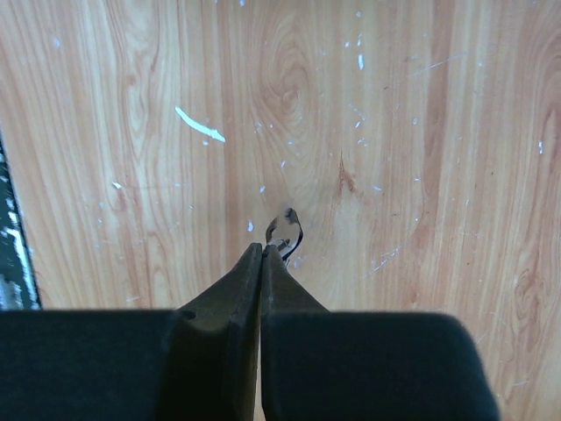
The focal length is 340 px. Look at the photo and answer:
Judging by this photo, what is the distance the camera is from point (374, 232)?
9.58 inches

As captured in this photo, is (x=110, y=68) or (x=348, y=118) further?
(x=348, y=118)

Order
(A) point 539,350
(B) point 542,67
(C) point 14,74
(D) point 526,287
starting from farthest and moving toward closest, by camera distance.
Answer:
(A) point 539,350, (D) point 526,287, (B) point 542,67, (C) point 14,74

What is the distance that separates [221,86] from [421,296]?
0.212 metres

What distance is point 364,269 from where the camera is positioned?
0.820 feet

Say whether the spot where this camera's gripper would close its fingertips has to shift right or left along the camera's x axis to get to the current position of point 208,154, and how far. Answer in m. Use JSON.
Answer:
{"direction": "left", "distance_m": 0.037}

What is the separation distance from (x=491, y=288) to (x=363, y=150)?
162 mm

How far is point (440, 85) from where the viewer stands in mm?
223

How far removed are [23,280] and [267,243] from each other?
6.17 inches

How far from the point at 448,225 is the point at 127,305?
0.235 meters

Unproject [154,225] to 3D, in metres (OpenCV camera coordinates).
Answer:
(-0.079, 0.011, 0.217)

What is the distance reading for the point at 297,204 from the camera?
0.229 meters

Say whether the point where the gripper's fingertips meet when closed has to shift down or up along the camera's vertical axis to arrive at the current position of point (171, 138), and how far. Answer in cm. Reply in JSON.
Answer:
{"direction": "up", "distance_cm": 6.2}

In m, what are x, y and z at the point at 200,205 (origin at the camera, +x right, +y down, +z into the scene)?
(-0.050, -0.002, 0.218)

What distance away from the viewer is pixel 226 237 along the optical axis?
227mm

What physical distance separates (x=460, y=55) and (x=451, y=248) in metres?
0.136

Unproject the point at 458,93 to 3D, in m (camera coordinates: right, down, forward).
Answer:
(0.121, -0.077, 0.226)

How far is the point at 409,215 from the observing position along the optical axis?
0.802ft

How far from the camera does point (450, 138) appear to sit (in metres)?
0.234

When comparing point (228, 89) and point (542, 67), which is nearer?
point (228, 89)

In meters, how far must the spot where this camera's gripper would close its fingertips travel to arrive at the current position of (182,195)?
0.089

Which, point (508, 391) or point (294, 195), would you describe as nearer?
point (294, 195)

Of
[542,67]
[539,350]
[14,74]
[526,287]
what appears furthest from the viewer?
[539,350]

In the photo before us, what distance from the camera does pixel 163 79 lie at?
19.6 cm

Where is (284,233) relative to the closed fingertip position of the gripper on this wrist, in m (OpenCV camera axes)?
(0.011, -0.002, 0.083)

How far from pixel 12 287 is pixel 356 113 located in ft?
0.802

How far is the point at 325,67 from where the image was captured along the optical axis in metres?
0.209
